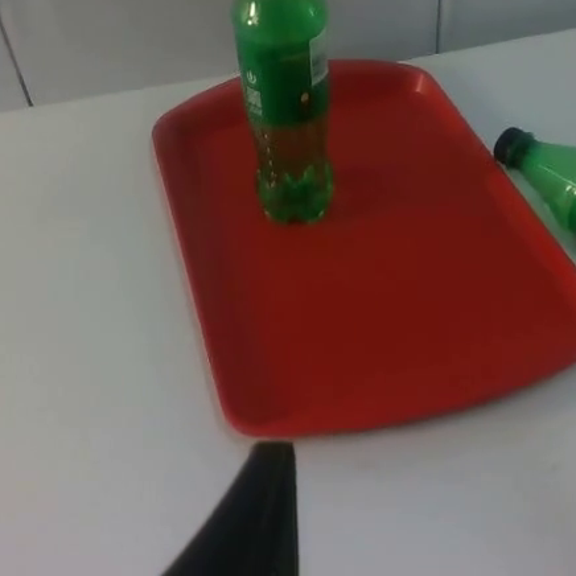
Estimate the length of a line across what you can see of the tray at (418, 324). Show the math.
Real size ≈ 25.6 cm
Opposite edges: (189, 284), (523, 199)
Apparent size = sqrt((523 - 189)^2 + (284 - 199)^2) = 345 px
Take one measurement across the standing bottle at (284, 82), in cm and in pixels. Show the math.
Real size ≈ 5.7 cm
Opposite edges: (242, 84), (329, 80)
Apparent size = sqrt((329 - 242)^2 + (84 - 80)^2) = 87 px
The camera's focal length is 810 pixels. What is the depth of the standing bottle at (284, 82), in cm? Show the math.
Depth = focal length * real size / apparent size = 810 * 5.7 / 87 = 53.1 cm
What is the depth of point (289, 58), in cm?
50.5
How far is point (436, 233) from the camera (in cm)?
60.0
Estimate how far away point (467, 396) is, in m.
0.481
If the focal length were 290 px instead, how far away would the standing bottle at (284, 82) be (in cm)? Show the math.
Depth = focal length * real size / apparent size = 290 * 5.7 / 87 = 19.0 cm
